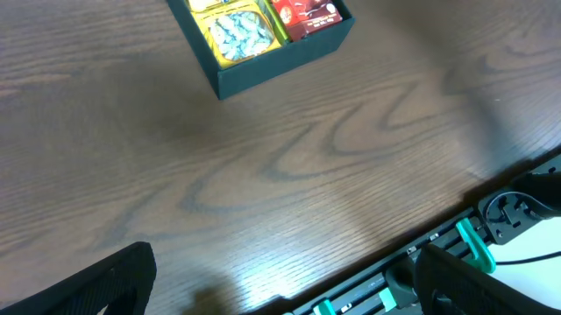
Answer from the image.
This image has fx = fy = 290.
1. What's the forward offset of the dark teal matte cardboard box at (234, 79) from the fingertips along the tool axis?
About 0.297 m
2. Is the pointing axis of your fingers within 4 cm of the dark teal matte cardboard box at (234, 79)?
Nope
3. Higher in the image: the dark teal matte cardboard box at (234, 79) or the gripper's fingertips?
The dark teal matte cardboard box at (234, 79)
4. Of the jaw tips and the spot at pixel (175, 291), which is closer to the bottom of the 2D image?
The spot at pixel (175, 291)
